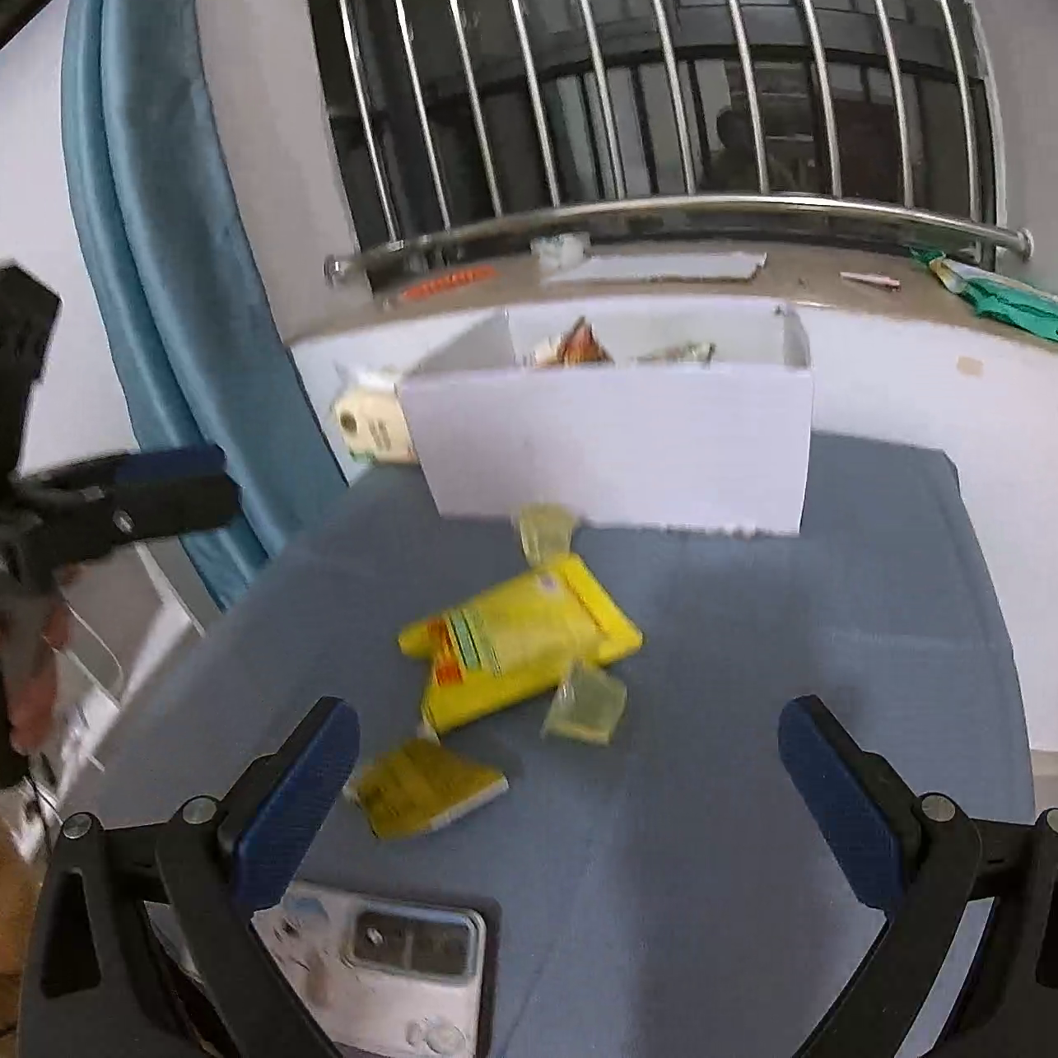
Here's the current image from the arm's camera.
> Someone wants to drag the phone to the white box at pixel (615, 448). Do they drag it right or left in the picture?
right
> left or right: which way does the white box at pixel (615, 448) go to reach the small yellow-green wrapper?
left
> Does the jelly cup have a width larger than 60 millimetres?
no
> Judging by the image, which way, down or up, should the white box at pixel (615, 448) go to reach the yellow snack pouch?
down
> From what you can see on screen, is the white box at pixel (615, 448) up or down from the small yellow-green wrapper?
up
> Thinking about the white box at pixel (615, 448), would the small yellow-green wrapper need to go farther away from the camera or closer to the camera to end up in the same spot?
farther
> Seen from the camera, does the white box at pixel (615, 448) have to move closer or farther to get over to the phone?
closer
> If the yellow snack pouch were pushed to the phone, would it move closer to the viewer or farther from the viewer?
closer
